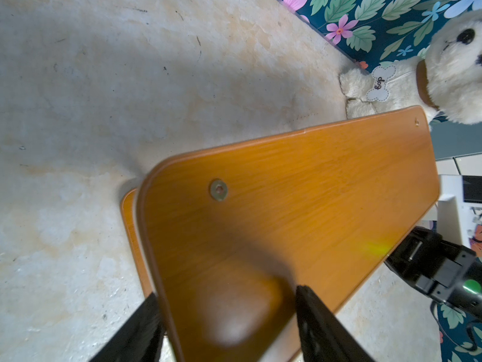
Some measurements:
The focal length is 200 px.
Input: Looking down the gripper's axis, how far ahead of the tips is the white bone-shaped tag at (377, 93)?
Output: 327 millimeters from the fingertips.
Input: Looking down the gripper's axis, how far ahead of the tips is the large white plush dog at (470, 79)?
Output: 239 millimeters from the fingertips.
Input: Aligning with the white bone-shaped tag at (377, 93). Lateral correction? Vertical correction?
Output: Translate 257 millimeters to the right and 58 millimeters up.
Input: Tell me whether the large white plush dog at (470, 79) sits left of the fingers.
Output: no
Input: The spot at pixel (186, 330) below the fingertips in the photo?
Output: Yes.
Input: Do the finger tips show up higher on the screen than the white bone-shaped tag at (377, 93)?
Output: No.
